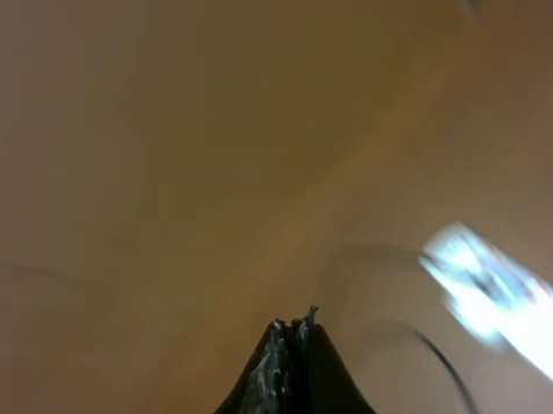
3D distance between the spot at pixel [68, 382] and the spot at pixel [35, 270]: 24.0 centimetres.
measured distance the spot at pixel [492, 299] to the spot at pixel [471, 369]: 8.1 centimetres.
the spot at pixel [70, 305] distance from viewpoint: 55.5 centimetres.
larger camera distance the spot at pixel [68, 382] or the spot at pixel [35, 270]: The spot at pixel [68, 382].
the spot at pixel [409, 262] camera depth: 49.7 centimetres.
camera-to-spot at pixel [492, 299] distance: 40.7 centimetres.
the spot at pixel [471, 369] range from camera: 39.7 centimetres.
